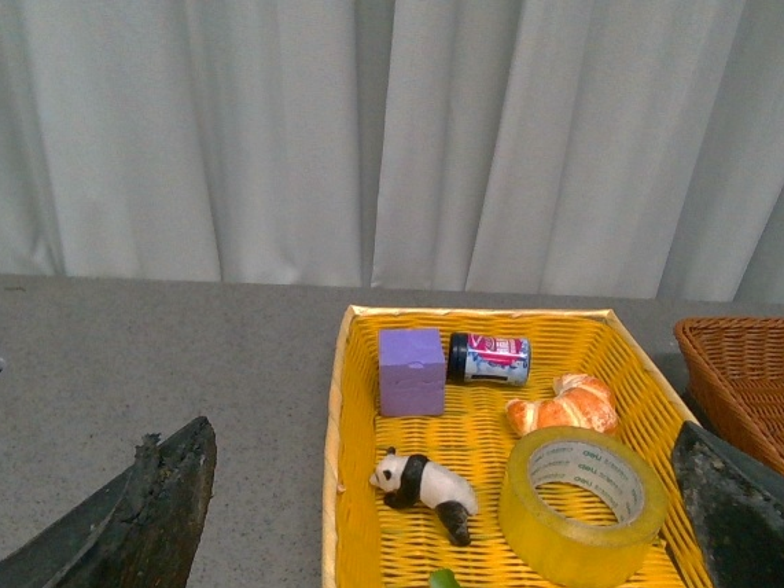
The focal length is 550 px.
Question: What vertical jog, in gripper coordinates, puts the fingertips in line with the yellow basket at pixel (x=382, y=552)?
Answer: 0.256 m down

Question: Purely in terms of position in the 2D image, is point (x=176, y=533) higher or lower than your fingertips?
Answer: Lower

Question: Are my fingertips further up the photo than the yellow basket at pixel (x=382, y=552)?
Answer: Yes

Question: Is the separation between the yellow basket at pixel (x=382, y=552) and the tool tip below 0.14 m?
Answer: No

